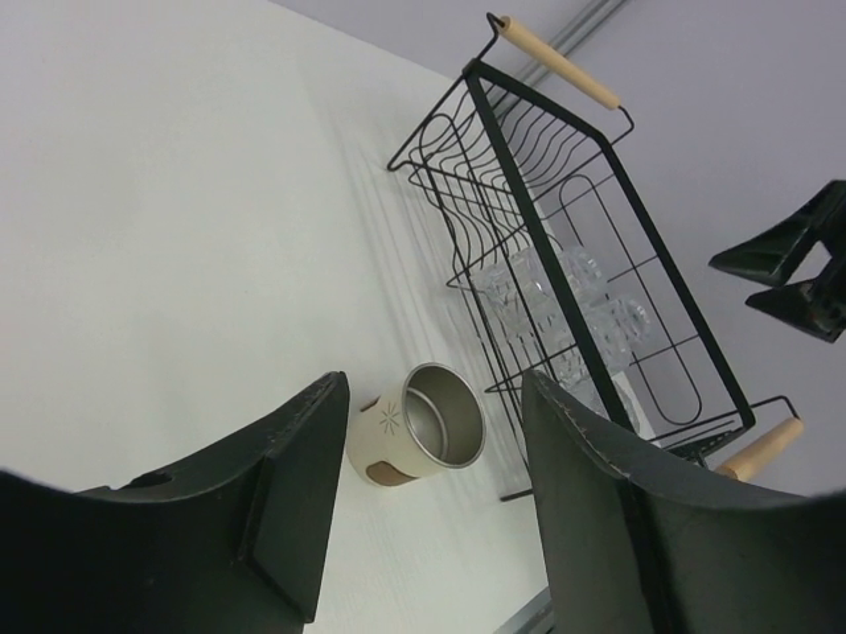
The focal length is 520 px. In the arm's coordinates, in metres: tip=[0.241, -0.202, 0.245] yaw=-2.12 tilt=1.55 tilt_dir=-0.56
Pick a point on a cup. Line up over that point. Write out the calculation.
Cup: pixel (391, 435)
Spot straight below the gripper: (175, 547)
Error right in the image ≈ 0.102 m
Error up in the image ≈ 0.079 m
Image right, in the arm's axes = (cos(yaw), sin(yaw)) = (cos(-2.12), sin(-2.12)) = (-0.522, -0.853)
Image up, in the arm's axes = (-sin(yaw), cos(yaw)) = (0.853, -0.522)
Move = error right * image right + error up * image up = 0.102 * (-0.522, -0.853) + 0.079 * (0.853, -0.522) = (0.014, -0.128) m
Target = tip + move = (0.241, -0.202) + (0.014, -0.128) = (0.255, -0.330) m
Length of the move = sqrt(0.014^2 + (-0.128)^2) = 0.129 m
Already lined up (within 0.02 m)? 0.129 >= 0.02, so no
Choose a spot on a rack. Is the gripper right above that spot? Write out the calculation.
Rack: pixel (518, 175)
Spot straight below the gripper: (175, 547)
Error right in the image ≈ 0.150 m
Error up in the image ≈ 0.305 m
Image right, in the arm's axes = (cos(yaw), sin(yaw)) = (cos(-2.12), sin(-2.12)) = (-0.522, -0.853)
Image up, in the arm's axes = (-sin(yaw), cos(yaw)) = (0.853, -0.522)
Move = error right * image right + error up * image up = 0.150 * (-0.522, -0.853) + 0.305 * (0.853, -0.522) = (0.182, -0.287) m
Target = tip + move = (0.241, -0.202) + (0.182, -0.287) = (0.423, -0.489) m
Length of the move = sqrt(0.182^2 + (-0.287)^2) = 0.340 m
Lined up (within 0.02 m)? 0.340 >= 0.02, so no
